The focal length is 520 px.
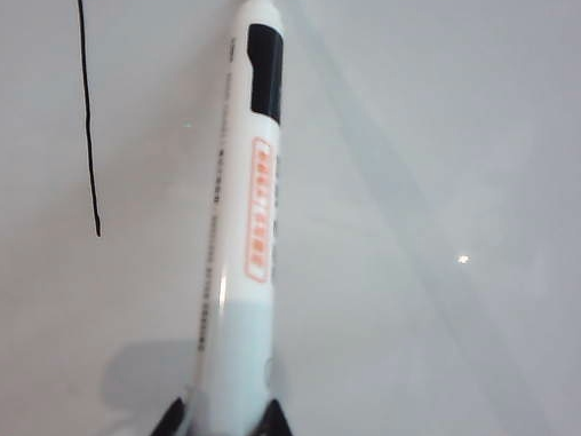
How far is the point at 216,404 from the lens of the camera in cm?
9.0

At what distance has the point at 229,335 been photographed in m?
0.097

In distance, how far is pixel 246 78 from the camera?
0.399 feet

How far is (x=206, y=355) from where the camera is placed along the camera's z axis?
0.316 feet

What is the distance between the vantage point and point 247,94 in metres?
0.120

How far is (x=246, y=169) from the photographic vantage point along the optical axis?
11.2 centimetres

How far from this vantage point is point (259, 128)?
117 millimetres

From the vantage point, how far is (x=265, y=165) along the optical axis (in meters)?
0.115

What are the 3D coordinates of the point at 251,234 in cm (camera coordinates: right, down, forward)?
(-0.8, 0.3, 10.7)

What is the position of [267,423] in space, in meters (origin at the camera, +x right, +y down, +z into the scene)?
(-0.004, 0.034, 0.088)

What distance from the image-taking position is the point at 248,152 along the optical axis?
0.374 ft
